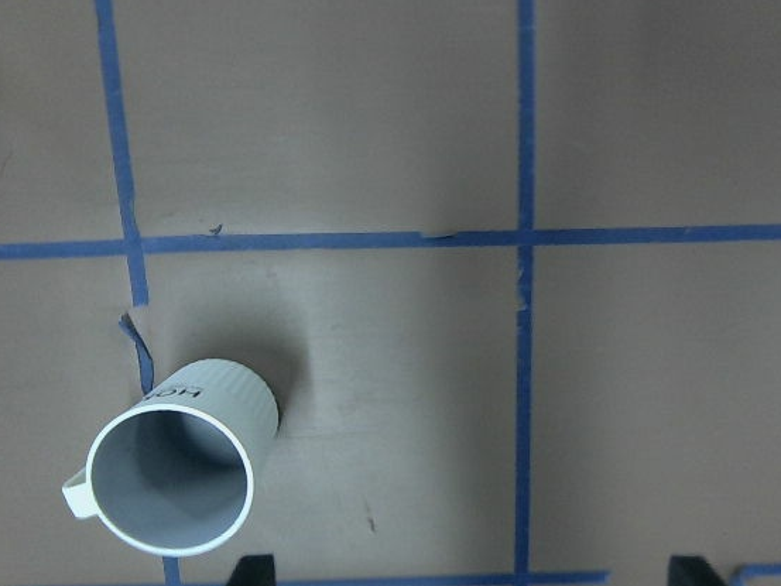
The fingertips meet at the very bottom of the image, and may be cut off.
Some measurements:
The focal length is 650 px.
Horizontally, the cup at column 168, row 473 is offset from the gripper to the left.
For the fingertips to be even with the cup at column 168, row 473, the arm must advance 0.230 m.
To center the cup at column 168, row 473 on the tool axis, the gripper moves 0.164 m left and 0.050 m down.
